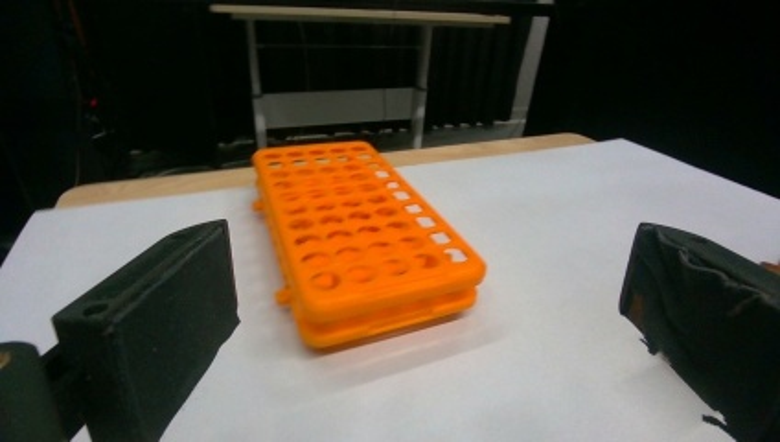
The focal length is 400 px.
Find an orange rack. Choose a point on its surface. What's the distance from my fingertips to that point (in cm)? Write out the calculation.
Where the fingertips would meet: at (424, 248), depth ≈ 11.4 cm
Orange rack: at (383, 271), depth ≈ 25.3 cm
Forward = object depth - fingertip depth = 25.3 - 11.4 = 13.9 cm
Right of the fingertips ≈ -1.4 cm
Down from the fingertips ≈ 2.4 cm
Total distance = √(forward² + right² + down²) = √(13.9² + (-1.4)² + 2.4²) = 14.2 cm
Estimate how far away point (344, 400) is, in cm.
22.6
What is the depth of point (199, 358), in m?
0.074
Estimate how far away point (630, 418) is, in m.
0.227
